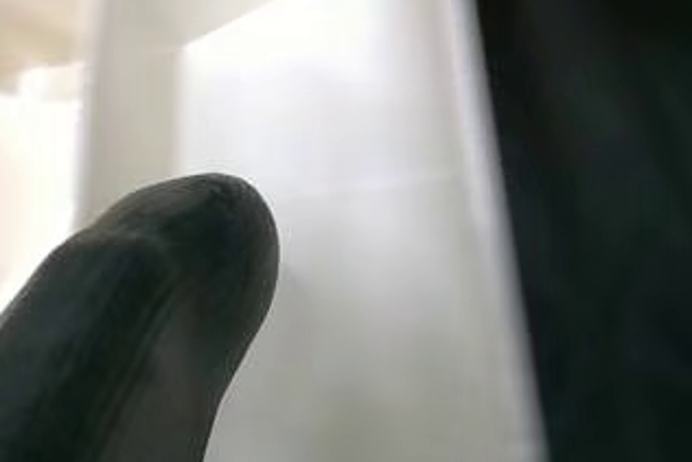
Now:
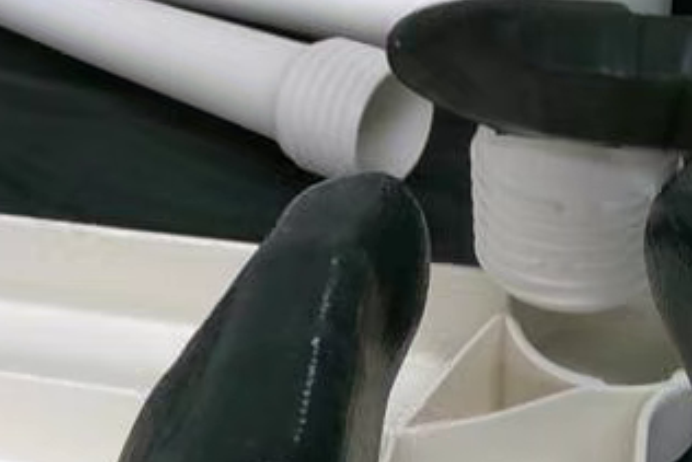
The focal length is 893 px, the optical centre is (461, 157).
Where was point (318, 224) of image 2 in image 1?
on the gripper
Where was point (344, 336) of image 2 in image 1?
on the gripper
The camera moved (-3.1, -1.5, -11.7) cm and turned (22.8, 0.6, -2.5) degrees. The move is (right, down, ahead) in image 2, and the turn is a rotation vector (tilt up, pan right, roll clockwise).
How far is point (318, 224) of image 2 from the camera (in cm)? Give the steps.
Same point in image 1: it moves with the camera, so can't triangulate
Depth ≈ 8.2 cm
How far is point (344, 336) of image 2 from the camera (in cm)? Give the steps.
Same point in image 1: it moves with the camera, so can't triangulate
Depth ≈ 6.7 cm
